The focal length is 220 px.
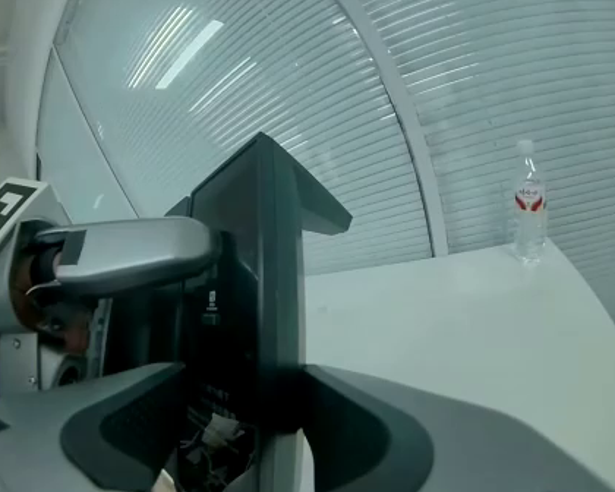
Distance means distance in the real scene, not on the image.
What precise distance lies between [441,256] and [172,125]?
858 mm

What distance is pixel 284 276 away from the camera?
4.04 inches

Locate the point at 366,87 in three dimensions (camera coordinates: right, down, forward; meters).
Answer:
(0.140, -0.335, 0.432)

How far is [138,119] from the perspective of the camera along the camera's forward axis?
59.8 centimetres

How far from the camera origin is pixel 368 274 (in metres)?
0.569

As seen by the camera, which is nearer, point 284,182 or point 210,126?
point 284,182

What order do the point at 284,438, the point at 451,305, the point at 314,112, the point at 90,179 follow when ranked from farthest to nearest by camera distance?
the point at 90,179
the point at 314,112
the point at 451,305
the point at 284,438

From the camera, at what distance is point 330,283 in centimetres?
59.0

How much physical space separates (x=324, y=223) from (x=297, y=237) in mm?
43

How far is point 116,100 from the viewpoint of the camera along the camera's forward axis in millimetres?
577

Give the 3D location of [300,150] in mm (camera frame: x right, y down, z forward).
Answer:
(-10, -238, 538)

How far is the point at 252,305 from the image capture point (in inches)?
3.74

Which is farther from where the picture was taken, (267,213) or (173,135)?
(173,135)

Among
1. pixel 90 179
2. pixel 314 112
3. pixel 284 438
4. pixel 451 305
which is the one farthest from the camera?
pixel 90 179

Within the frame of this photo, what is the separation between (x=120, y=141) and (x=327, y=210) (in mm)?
1016

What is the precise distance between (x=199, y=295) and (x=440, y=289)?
472 millimetres

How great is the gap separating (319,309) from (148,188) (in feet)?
2.674

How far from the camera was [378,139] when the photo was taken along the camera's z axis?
47.9cm

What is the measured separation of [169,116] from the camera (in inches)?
22.43

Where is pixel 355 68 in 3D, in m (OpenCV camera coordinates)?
(0.118, -0.376, 0.418)

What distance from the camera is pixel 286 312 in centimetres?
9.9

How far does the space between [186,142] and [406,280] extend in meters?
0.731

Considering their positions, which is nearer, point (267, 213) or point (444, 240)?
point (267, 213)
